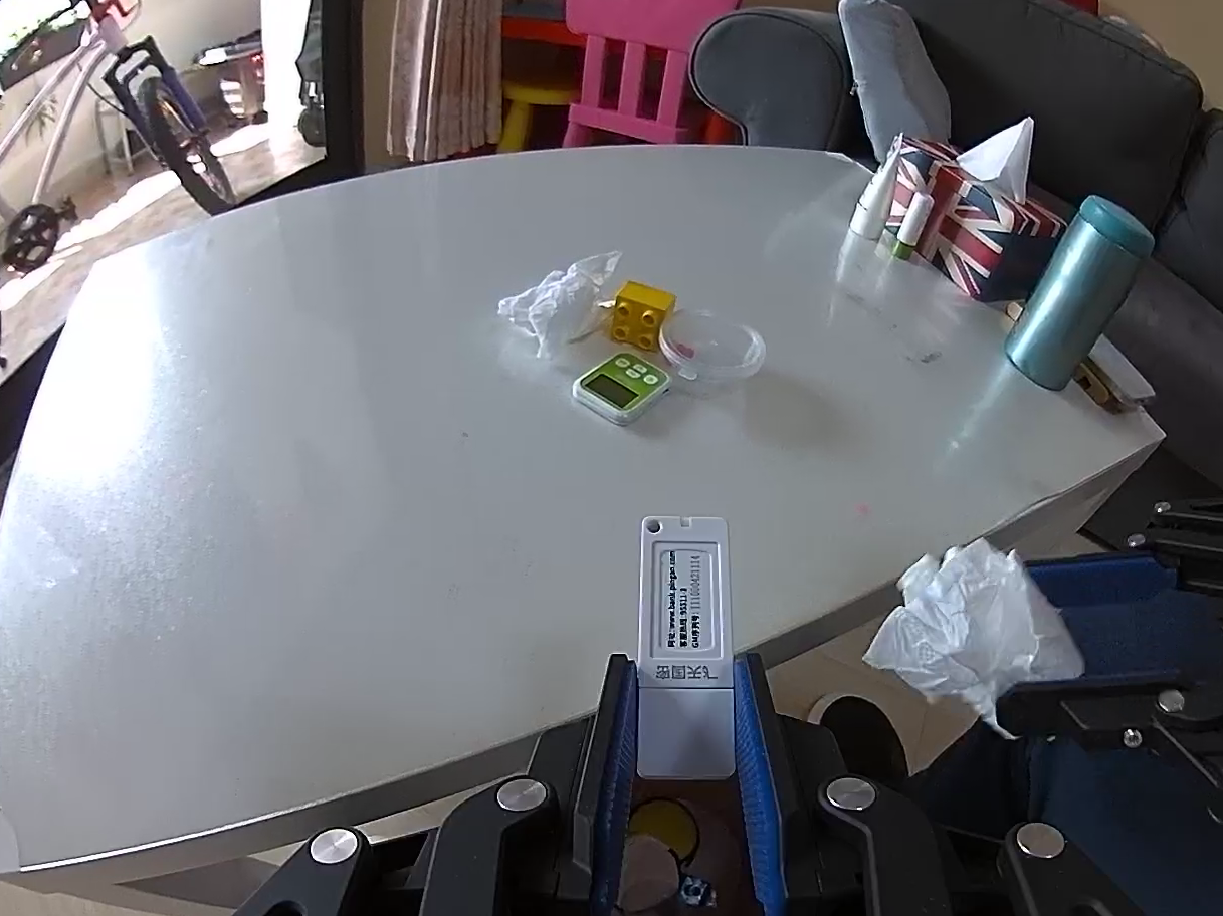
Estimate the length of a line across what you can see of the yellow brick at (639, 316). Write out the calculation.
True span ≈ 3.7 cm
Edges: (629, 345), (650, 286)
Span in the image = sqrt((650 - 629)^2 + (345 - 286)^2) = 63 px
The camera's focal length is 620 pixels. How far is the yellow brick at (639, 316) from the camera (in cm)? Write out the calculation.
Depth = focal length * true span / span in the image = 620 * 3.7 / 63 = 36.4 cm
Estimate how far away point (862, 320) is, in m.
0.43
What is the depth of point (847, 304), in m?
0.44
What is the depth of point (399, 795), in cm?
20.1
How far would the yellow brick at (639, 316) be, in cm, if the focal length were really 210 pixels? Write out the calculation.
Depth = focal length * true span / span in the image = 210 * 3.7 / 63 = 12.3 cm
